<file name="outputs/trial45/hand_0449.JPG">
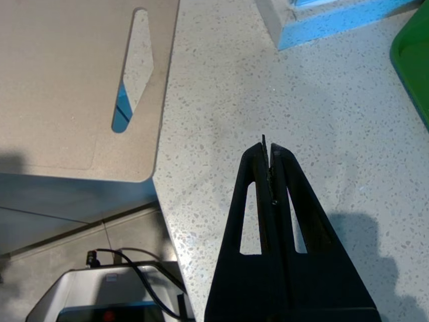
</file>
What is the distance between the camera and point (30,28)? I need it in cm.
Approx. 36.9 cm
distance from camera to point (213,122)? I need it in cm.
Approx. 33.6 cm
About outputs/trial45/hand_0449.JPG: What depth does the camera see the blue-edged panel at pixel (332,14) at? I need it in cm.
Approx. 31.9 cm
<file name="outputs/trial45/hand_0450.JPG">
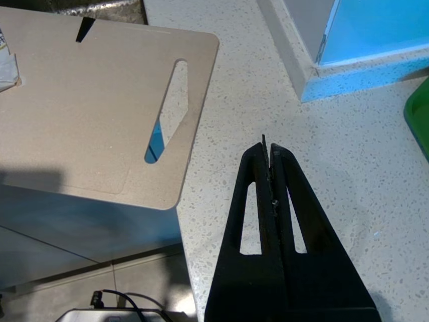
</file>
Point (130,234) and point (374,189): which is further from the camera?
Point (130,234)
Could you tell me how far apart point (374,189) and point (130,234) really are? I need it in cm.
Approx. 66.9 cm
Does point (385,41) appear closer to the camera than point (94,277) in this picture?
Yes
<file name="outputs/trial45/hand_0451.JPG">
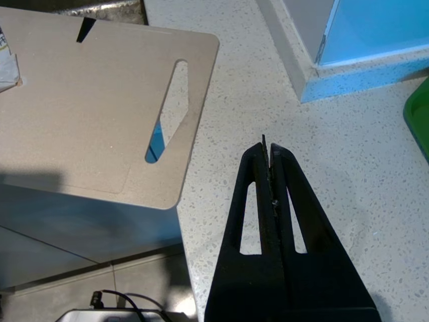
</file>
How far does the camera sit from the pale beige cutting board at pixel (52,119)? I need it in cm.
Approx. 39.4 cm
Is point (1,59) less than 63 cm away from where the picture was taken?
Yes
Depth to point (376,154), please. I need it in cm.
Approx. 35.7 cm
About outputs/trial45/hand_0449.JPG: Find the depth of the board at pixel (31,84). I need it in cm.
Approx. 35.2 cm
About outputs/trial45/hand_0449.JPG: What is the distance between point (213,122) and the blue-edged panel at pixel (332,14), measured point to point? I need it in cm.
Approx. 16.2 cm
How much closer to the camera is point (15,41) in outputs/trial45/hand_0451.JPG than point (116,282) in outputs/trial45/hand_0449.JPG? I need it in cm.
42.5 cm
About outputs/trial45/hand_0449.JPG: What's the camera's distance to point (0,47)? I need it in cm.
Approx. 36.5 cm
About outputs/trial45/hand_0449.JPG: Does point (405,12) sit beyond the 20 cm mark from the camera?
Yes
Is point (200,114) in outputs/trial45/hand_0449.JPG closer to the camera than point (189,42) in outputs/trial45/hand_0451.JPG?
Yes
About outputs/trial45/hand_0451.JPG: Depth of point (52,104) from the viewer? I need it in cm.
Approx. 40.3 cm
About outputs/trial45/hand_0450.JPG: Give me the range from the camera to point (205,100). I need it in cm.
Approx. 39.6 cm
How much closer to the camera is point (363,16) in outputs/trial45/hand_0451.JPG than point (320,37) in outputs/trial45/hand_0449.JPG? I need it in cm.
5.0 cm
